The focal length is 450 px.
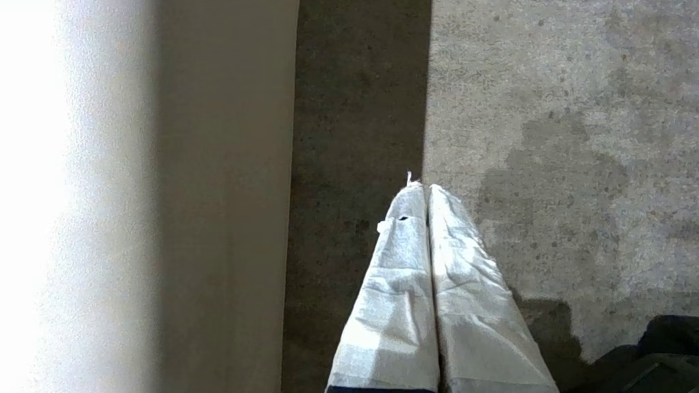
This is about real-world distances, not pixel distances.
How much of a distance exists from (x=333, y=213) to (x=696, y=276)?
1.520 feet

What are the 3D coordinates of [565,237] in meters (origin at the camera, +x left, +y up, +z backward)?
(-0.271, -0.051, -0.537)

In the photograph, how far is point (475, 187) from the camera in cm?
54.9

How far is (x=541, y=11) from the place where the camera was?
0.540 meters

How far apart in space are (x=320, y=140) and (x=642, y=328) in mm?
472

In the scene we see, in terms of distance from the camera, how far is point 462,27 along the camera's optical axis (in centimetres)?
55.1

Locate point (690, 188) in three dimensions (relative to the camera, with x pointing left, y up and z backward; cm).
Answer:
(-42.2, 1.0, -51.9)

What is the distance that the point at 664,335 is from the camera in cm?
50.7

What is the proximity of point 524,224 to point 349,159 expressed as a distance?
235 millimetres

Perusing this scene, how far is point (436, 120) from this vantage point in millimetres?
555

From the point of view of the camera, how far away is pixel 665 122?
0.523m

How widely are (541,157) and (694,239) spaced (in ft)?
0.711

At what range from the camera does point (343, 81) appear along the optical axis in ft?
1.859

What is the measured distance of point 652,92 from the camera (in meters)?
0.525

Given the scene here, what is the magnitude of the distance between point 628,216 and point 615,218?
0.015 metres

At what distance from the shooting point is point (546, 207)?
540mm

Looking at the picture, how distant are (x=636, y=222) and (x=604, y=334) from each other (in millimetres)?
147

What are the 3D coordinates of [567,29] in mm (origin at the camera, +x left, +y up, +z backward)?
(-266, 204, -537)
